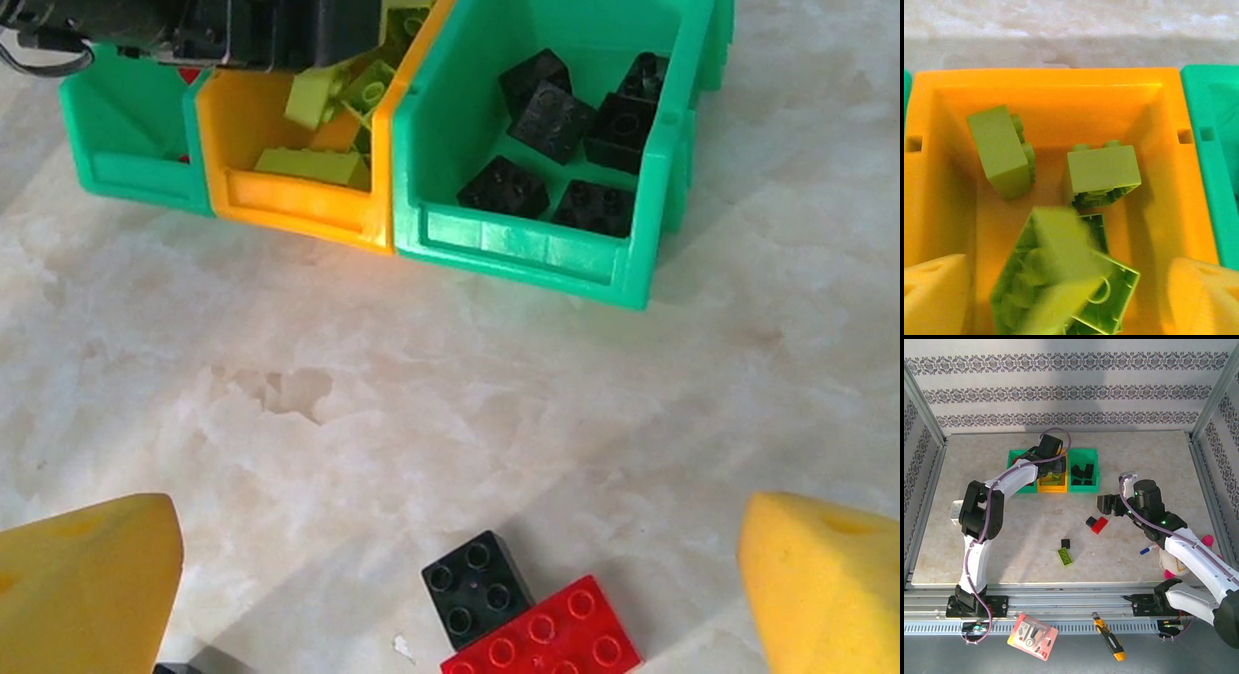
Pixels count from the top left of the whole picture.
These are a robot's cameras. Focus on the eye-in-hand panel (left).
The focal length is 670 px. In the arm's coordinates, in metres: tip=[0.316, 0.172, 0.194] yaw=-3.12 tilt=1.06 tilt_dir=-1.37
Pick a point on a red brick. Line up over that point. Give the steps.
Red brick: pixel (555, 636)
Where the gripper would land: (610, 631)
Gap right in the image: about -0.018 m
Gap up in the image: about -0.001 m
Image right, in the arm's axes = (cos(yaw), sin(yaw)) = (cos(-3.12), sin(-3.12)) = (-1.000, -0.022)
Image up, in the arm's axes = (-sin(yaw), cos(yaw)) = (0.022, -1.000)
Move = gap right * image right + gap up * image up = -0.018 * (-1.000, -0.022) + (-0.001) * (0.022, -1.000) = (0.018, 0.001) m
New position = tip + move = (0.316, 0.172) + (0.018, 0.001) = (0.334, 0.173) m
Length of the move = sqrt(0.018^2 + 0.001^2) = 0.018 m
Already lined up (within 0.02 m)? 0.018 < 0.02, so yes
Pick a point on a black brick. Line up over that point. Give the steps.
Black brick: pixel (481, 588)
Where the gripper would land: (610, 631)
Gap right in the image: about -0.045 m
Gap up in the image: about 0.016 m
Image right, in the arm's axes = (cos(yaw), sin(yaw)) = (cos(-3.12), sin(-3.12)) = (-1.000, -0.022)
Image up, in the arm's axes = (-sin(yaw), cos(yaw)) = (0.022, -1.000)
Move = gap right * image right + gap up * image up = -0.045 * (-1.000, -0.022) + 0.016 * (0.022, -1.000) = (0.045, -0.015) m
New position = tip + move = (0.316, 0.172) + (0.045, -0.015) = (0.361, 0.157) m
Length of the move = sqrt(0.045^2 + (-0.015)^2) = 0.047 m
Already lined up (within 0.02 m)? 0.047 >= 0.02, so no
